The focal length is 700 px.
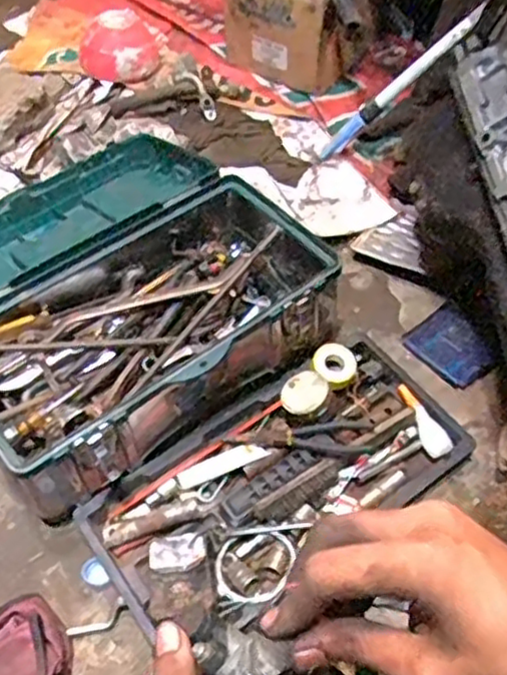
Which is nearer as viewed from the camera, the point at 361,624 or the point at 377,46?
the point at 361,624

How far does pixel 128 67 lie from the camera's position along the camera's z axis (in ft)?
4.024

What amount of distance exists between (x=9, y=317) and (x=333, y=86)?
0.736 m

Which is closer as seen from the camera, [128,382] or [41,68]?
[128,382]

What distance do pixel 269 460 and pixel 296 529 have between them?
8.2cm

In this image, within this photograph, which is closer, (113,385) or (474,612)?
(474,612)

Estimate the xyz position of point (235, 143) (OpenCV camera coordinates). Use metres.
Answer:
(-0.029, -0.322, 1.168)

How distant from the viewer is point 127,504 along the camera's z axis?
0.784m

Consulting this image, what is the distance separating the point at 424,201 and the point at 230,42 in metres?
0.566

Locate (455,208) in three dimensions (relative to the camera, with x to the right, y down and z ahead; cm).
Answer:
(24.0, -15.3, 83.8)

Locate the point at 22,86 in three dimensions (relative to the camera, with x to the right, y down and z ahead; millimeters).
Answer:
(-382, -415, 1156)

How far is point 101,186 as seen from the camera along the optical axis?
1033 millimetres

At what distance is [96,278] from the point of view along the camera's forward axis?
90.6 cm

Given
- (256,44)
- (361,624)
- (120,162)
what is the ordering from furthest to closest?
1. (256,44)
2. (120,162)
3. (361,624)

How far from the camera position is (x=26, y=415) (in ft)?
2.674

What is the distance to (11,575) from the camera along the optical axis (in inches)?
29.92

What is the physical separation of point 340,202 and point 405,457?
17.47 inches

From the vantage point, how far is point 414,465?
0.817 meters

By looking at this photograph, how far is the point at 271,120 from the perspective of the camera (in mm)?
1200

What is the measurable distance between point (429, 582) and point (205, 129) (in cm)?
101.9

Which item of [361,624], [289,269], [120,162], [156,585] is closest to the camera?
[361,624]

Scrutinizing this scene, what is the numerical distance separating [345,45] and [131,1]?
464mm

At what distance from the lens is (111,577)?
73.7 centimetres
